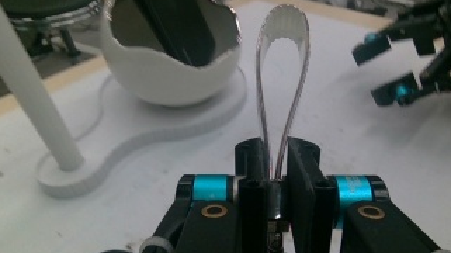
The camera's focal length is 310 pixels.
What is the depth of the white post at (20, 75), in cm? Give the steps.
Real size ≈ 2.0 cm
Edge pixels: (8, 84), (34, 67)
Size in the image = √((34 − 8)² + (84 − 67)²) = 31 px
Depth = focal length × real size ÷ size in the image = 310 × 2.0 ÷ 31 = 20.0 cm
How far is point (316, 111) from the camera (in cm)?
34.0
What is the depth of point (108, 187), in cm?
26.2
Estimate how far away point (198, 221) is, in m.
0.071
